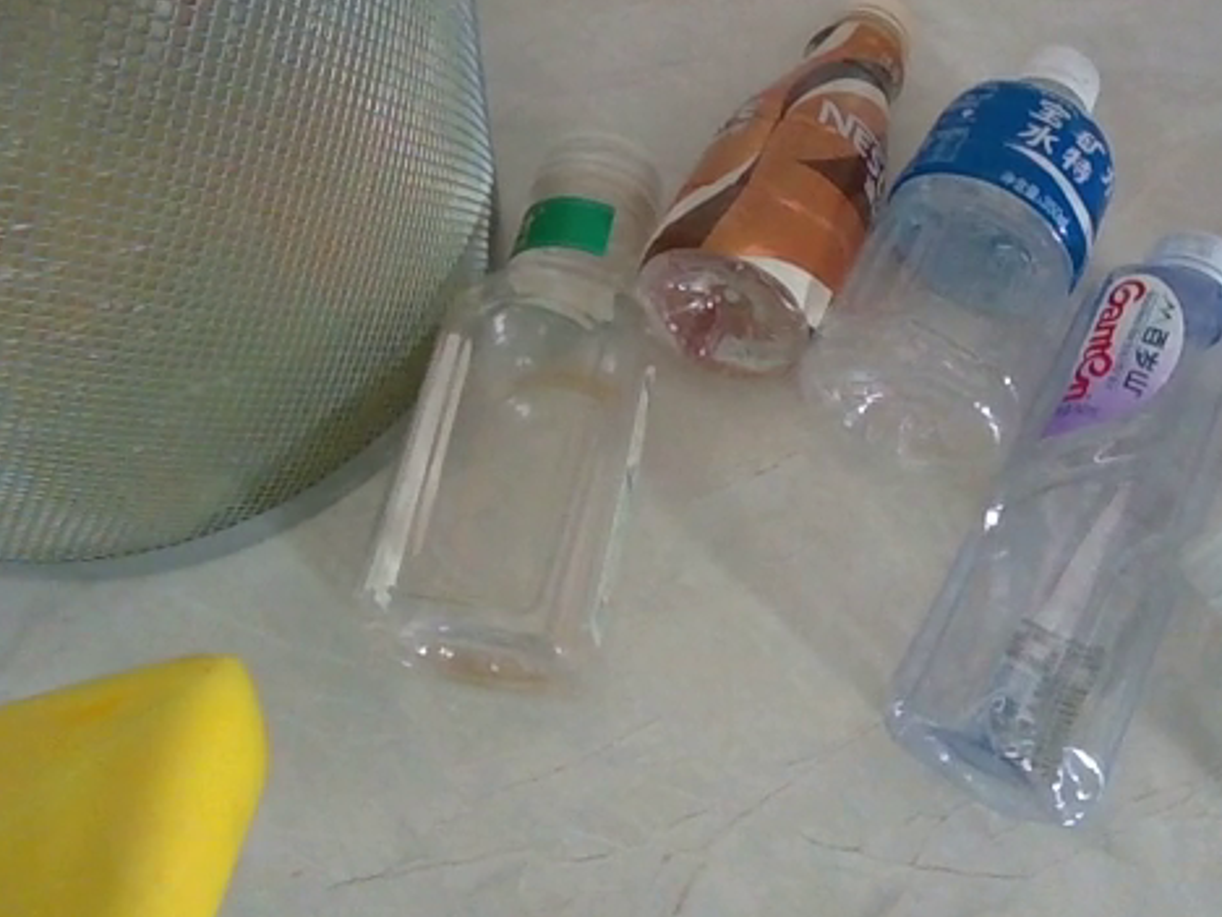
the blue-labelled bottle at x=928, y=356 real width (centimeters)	6.1
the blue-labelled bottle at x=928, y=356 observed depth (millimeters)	281
